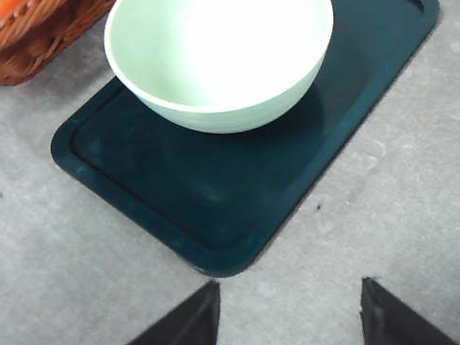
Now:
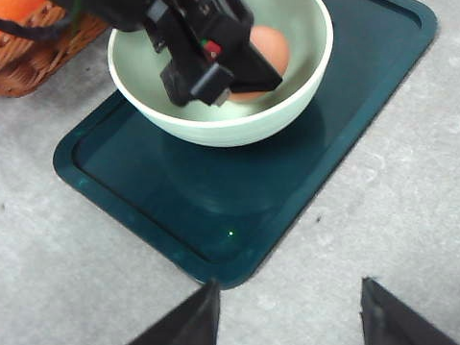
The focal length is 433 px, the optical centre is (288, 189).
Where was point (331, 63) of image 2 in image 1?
[332, 48]
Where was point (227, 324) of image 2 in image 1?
[227, 311]
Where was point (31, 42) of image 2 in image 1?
[27, 27]
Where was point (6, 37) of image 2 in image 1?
[1, 23]
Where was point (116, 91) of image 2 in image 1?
[114, 78]
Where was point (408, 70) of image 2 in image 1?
[410, 56]
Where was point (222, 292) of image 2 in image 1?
[222, 281]
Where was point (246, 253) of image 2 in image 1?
[246, 240]
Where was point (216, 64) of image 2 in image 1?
moved
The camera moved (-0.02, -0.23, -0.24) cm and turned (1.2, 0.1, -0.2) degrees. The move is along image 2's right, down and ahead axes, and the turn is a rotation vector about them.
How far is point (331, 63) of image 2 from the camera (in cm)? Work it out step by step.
In image 1: (332, 48)
Lens distortion: small
Corrected for the turn = (332, 48) rotated by (-1.2, -0.1, 0.2) degrees = (331, 58)
Shift in y = 58 - 63 = -5 px, too small to triangulate
Estimated depth ≈ 32.5 cm
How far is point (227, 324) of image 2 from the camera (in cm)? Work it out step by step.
In image 1: (227, 311)
Lens distortion: small
Corrected for the turn = (227, 311) rotated by (-1.2, -0.1, 0.2) degrees = (225, 321)
Shift in y = 321 - 324 = -3 px, too small to triangulate
Estimated depth ≈ 24.5 cm
